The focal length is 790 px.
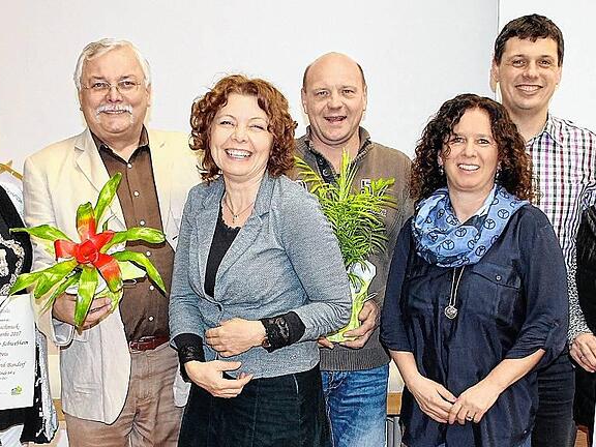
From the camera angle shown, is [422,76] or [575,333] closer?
[575,333]

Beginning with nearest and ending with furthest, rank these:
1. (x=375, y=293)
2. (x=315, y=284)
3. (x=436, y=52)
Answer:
(x=315, y=284), (x=375, y=293), (x=436, y=52)

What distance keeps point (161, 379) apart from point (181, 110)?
7.22 ft

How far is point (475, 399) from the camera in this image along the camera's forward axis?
2199mm

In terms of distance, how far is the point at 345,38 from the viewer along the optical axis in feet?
14.4

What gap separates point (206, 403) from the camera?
2.23 meters

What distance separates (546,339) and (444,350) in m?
0.29

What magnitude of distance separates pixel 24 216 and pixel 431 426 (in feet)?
4.87

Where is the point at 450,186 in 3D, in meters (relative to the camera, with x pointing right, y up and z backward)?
(0.47, 0.11, -2.40)

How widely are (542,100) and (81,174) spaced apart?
1639 mm

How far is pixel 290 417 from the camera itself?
217 centimetres

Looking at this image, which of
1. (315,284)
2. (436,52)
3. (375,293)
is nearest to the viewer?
(315,284)

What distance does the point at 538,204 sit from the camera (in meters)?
2.77

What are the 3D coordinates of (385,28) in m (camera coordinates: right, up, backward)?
(0.49, 1.08, -4.37)

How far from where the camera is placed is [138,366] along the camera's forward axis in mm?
2637

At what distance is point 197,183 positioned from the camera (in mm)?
2785

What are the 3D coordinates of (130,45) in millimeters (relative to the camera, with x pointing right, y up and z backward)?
(-581, 621, -2738)

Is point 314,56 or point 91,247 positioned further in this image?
point 314,56

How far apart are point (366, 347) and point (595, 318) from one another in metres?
0.76

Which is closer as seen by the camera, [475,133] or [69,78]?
[475,133]

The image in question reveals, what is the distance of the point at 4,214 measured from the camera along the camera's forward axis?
8.30 feet

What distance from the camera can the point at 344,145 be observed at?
2869 mm

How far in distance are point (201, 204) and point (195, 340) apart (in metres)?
0.41
